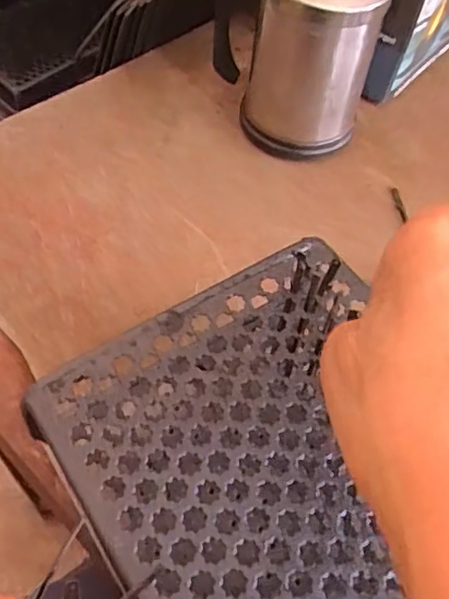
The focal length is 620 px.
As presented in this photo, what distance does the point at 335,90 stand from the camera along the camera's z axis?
0.401 meters

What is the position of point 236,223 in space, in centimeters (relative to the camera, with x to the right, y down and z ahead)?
(1.0, -6.2, 50.7)

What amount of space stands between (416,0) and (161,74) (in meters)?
0.189

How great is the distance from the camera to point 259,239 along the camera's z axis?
20.33 inches

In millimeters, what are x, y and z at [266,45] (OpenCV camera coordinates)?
(26, -160, 392)

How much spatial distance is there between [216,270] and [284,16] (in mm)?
228

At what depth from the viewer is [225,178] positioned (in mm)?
475

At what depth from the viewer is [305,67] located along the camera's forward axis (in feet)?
1.264

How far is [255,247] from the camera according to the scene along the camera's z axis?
1.711 ft

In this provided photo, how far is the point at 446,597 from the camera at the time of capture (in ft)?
0.361

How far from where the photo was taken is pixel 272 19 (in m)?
0.372

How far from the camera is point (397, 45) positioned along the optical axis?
1.417 ft

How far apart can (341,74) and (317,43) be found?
33 millimetres

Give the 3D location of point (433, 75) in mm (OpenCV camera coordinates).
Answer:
(166, -178, 495)

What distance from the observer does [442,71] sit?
49.4 cm
